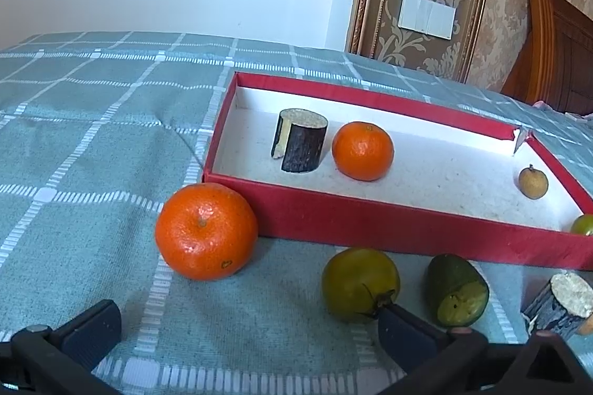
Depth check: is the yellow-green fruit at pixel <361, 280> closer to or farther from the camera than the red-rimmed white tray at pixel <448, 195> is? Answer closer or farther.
closer

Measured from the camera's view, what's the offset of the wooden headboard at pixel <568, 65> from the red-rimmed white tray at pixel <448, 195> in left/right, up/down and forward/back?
91.4 centimetres right, 47.7 centimetres up and 64.6 centimetres forward

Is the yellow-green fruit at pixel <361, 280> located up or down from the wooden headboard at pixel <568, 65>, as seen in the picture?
down

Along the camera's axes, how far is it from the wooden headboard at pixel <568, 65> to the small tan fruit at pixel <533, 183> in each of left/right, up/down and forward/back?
81.7 centimetres left, 46.5 centimetres down and 64.0 centimetres back

